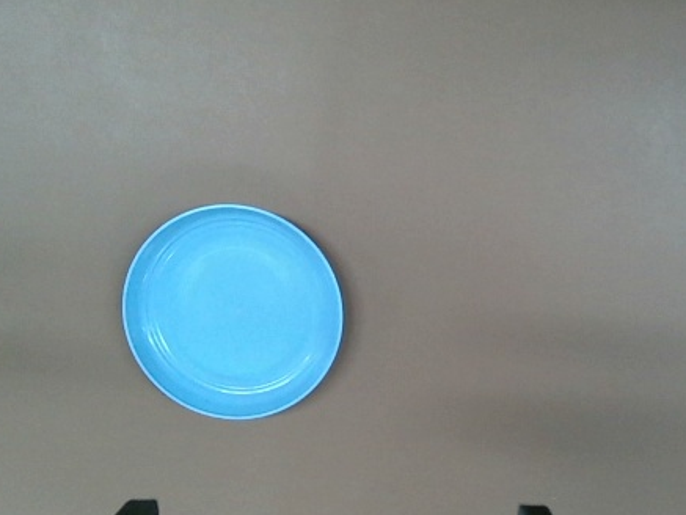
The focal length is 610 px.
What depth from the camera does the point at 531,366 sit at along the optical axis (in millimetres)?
555

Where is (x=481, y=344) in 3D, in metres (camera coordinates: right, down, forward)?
(0.129, 0.081, 0.556)

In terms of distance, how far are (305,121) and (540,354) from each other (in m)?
0.301

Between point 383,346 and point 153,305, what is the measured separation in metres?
0.215

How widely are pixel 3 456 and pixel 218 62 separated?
0.433 m

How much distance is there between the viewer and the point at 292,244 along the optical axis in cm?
54.7

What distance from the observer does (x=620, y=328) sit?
545 mm

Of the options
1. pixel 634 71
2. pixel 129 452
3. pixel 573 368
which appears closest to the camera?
pixel 634 71

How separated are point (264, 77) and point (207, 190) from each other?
4.36 inches

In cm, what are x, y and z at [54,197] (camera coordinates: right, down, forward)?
(-25.9, -5.4, 56.8)

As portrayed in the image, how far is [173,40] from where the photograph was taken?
0.542 metres

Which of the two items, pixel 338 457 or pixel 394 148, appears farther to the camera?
pixel 338 457

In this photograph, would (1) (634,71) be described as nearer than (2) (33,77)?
Yes

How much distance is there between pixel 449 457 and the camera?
0.572 metres

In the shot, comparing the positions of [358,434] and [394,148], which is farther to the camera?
[358,434]

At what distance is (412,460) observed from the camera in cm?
57.5

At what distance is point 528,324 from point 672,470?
0.683 ft

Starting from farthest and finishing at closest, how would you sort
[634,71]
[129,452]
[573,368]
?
[129,452]
[573,368]
[634,71]

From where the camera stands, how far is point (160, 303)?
568mm

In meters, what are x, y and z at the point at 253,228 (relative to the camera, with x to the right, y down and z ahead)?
(-0.079, -0.025, 0.550)

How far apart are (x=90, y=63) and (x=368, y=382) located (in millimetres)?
374

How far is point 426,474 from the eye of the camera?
0.576 meters

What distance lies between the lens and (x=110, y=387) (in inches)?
23.13
